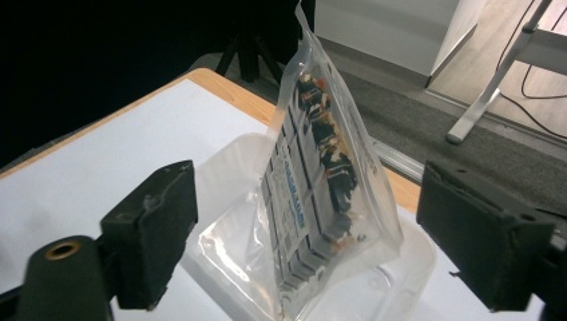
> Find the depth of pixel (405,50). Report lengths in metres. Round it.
1.55
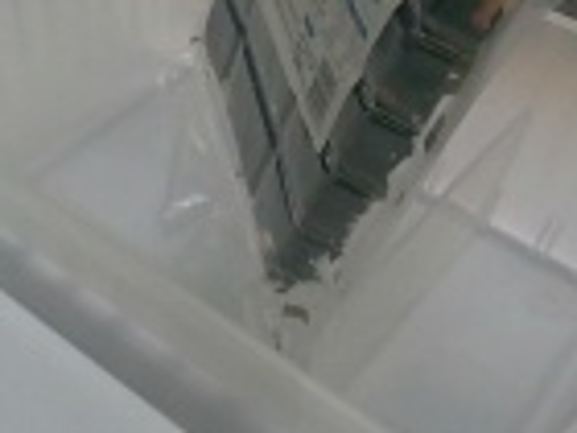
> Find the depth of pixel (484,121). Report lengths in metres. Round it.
0.34
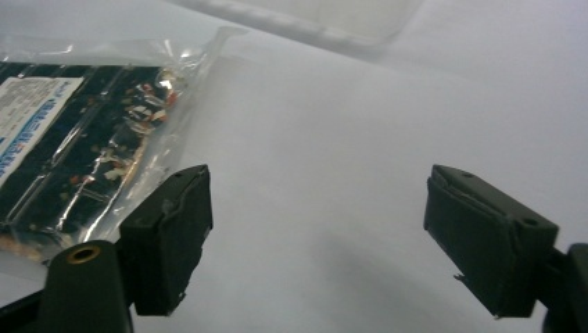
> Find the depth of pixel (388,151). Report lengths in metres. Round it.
0.18
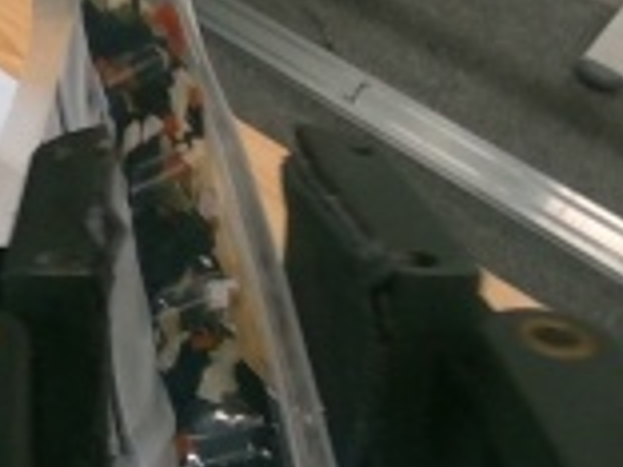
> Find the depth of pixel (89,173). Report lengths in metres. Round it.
0.09
